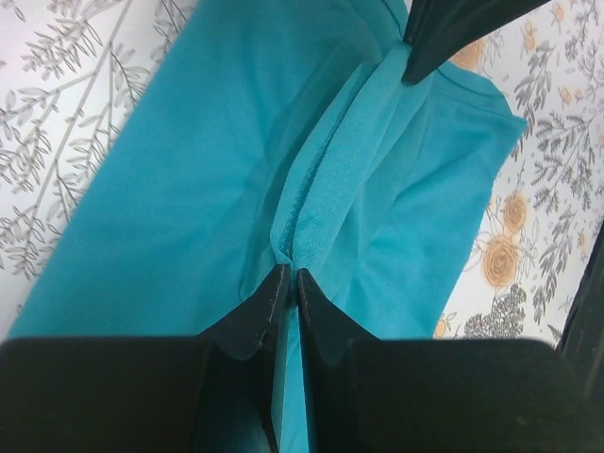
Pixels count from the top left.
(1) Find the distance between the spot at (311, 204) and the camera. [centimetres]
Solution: 16.4 cm or so.
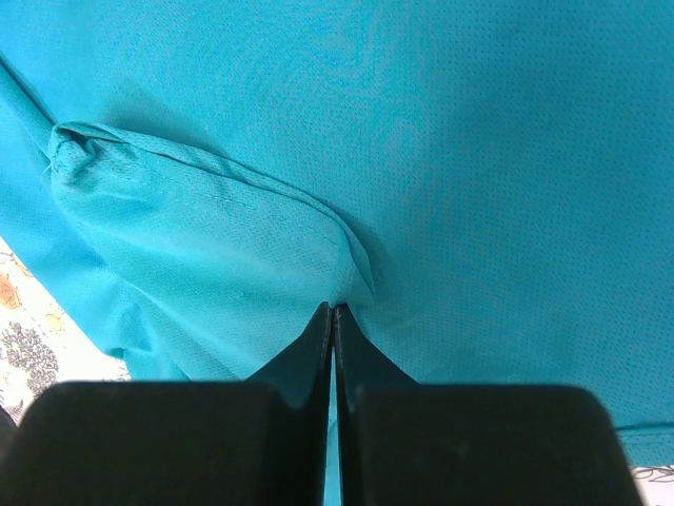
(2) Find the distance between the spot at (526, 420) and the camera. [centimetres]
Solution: 3.2 cm or so.
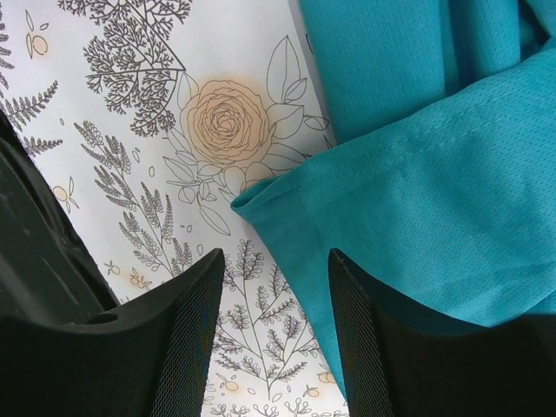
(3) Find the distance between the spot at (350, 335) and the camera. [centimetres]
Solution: 10.2 cm or so.
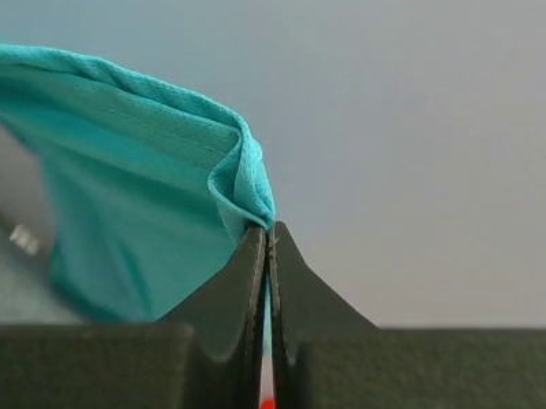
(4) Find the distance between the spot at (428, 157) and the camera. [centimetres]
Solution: 39.7 cm or so.
